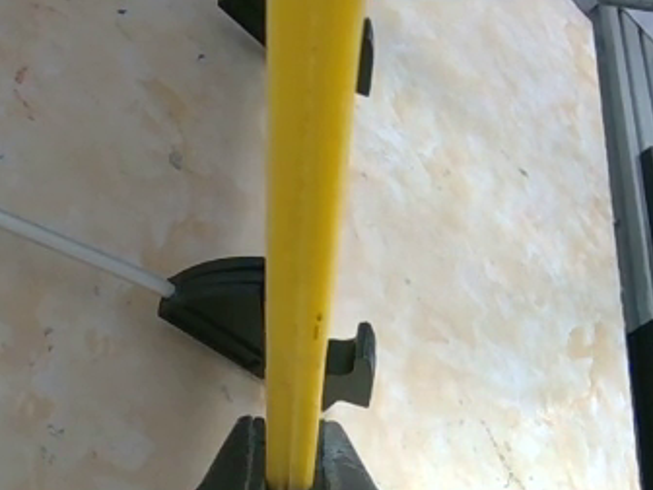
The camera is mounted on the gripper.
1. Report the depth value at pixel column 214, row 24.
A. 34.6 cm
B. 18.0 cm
A.
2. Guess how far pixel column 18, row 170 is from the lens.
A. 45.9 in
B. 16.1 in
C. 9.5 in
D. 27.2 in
C.
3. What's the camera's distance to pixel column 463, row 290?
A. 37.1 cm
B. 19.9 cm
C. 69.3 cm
A.
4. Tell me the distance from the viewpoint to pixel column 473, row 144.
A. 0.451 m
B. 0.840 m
A.
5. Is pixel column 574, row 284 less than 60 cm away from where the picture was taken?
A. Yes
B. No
A.
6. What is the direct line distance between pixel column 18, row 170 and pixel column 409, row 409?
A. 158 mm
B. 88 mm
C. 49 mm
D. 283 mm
A.
